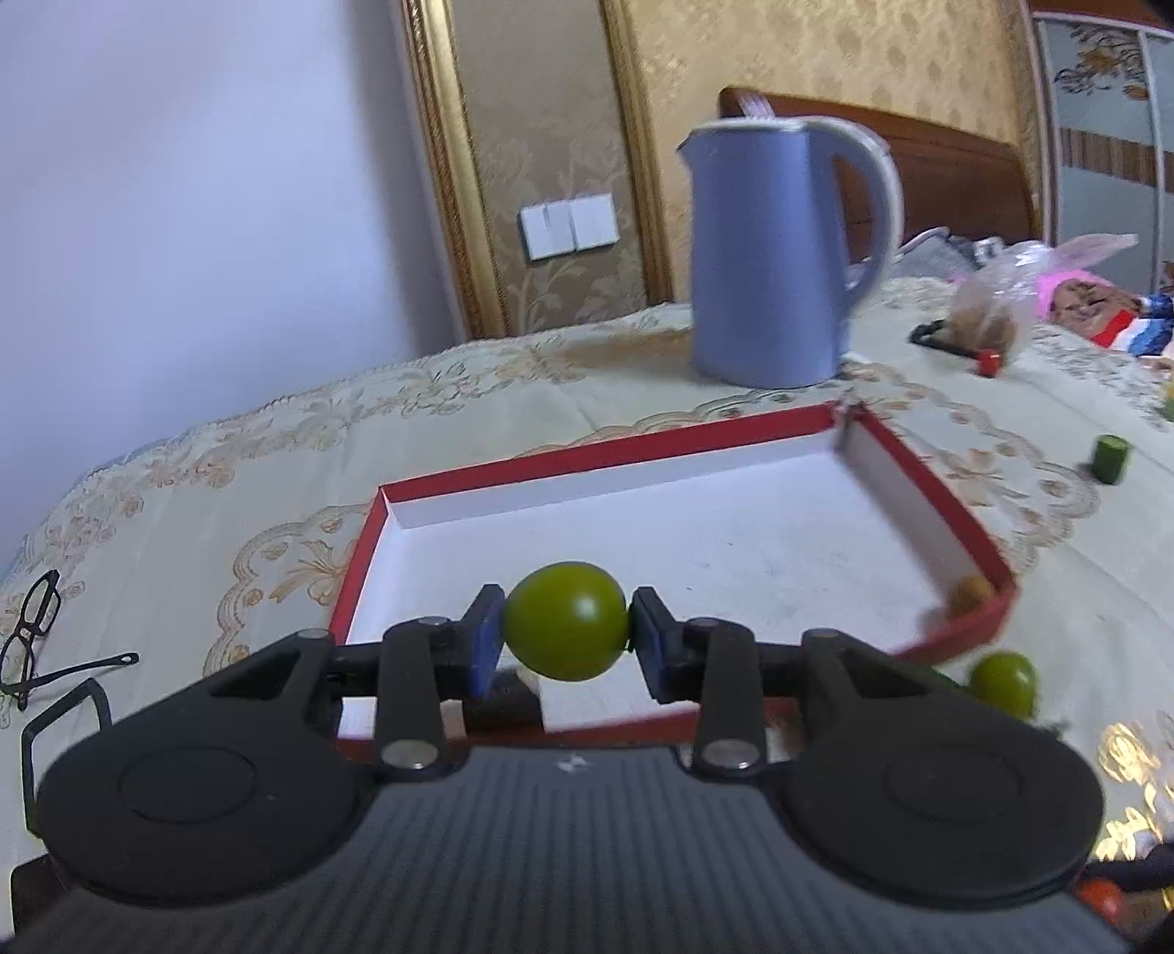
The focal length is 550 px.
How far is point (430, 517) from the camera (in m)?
0.343
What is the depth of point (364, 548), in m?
0.287
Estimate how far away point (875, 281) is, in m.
0.383
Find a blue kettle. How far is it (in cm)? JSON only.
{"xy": [776, 299], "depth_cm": 41.1}
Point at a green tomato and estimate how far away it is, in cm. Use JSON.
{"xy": [564, 621], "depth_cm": 12.6}
